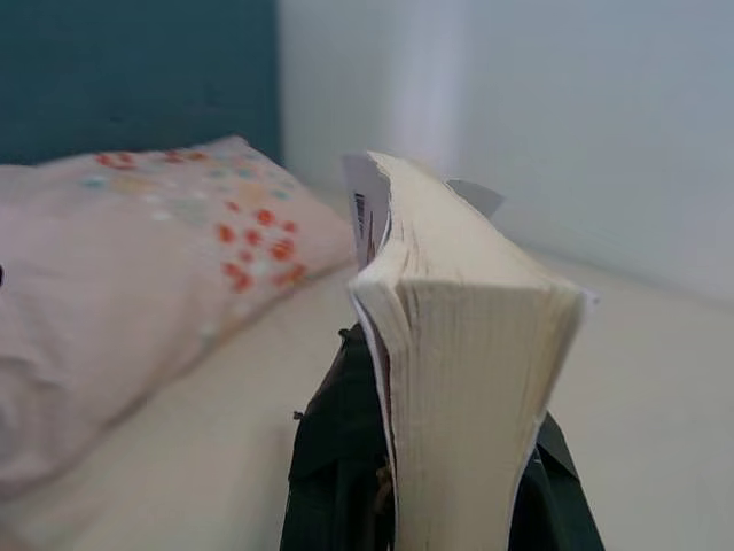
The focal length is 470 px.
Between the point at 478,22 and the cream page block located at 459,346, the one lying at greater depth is the point at 478,22.
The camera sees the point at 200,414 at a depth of fifty-six centimetres.
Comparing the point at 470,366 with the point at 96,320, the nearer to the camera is the point at 470,366.
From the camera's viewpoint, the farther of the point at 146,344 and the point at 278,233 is the point at 278,233.
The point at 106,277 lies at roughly fifty-four centimetres from the camera.
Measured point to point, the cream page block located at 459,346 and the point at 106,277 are fifty-eight centimetres apart.
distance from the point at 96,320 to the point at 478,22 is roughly seventy-nine centimetres
